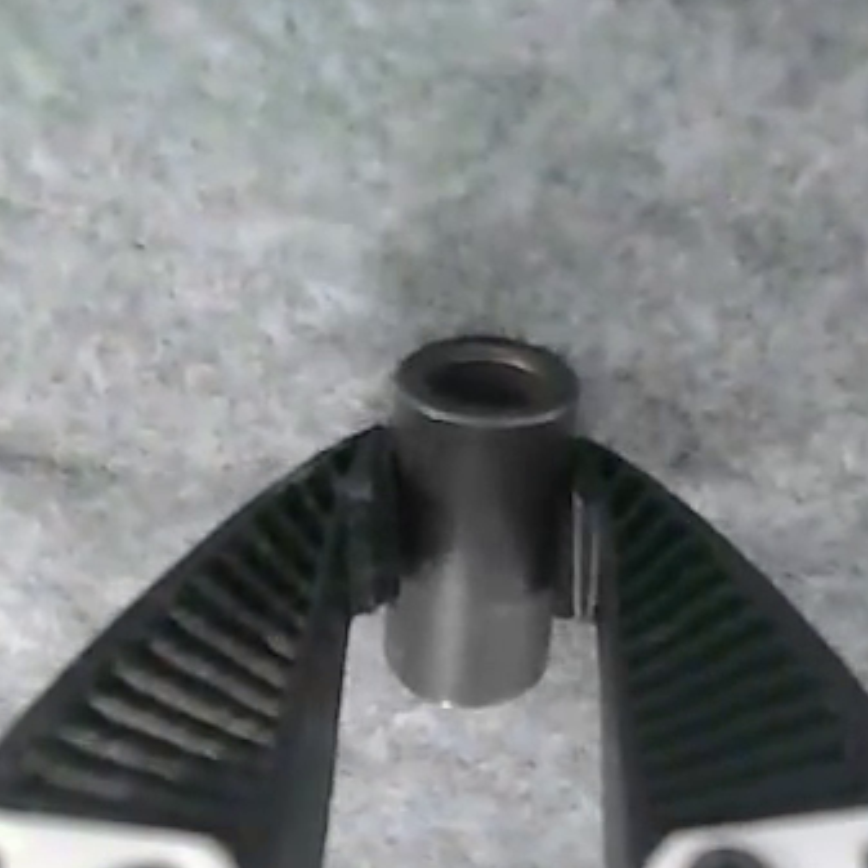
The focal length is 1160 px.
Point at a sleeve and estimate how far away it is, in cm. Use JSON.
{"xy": [480, 415], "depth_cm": 10.8}
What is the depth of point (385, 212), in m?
0.114
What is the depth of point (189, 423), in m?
0.124
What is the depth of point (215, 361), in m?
0.121
